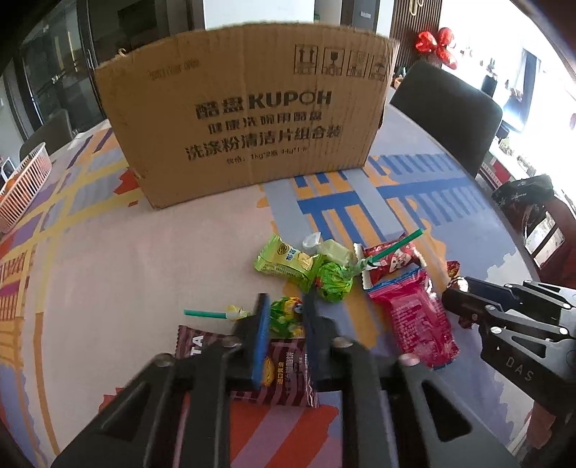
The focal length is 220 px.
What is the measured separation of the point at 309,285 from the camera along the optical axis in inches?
5.72

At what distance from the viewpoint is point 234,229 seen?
7.12 inches

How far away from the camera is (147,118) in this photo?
11.3cm

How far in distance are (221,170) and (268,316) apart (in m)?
0.134

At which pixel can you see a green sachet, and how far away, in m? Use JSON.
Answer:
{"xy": [282, 261], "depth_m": 0.151}

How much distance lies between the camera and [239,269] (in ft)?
0.529

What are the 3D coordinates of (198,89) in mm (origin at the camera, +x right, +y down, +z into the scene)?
(-57, -103, 111)

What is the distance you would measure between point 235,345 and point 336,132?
0.601 feet

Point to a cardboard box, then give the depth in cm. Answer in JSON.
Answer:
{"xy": [248, 118], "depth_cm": 14.4}

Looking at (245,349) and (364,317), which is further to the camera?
(364,317)

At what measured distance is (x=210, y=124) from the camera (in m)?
0.138

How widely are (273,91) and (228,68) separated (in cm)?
3.8

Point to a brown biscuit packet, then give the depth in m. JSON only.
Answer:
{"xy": [288, 370], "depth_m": 0.114}

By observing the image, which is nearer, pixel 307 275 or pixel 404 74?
pixel 307 275

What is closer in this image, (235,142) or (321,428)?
(321,428)

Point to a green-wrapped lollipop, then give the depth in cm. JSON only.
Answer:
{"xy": [286, 316], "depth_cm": 11.8}

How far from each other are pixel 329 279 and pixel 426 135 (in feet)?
1.153

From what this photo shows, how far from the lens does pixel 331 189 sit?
8.22 inches

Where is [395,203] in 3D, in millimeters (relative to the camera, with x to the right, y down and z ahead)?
(111, -42, 202)

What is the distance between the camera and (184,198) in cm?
19.1

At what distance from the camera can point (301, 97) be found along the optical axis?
0.139 metres

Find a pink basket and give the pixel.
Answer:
[21,183]
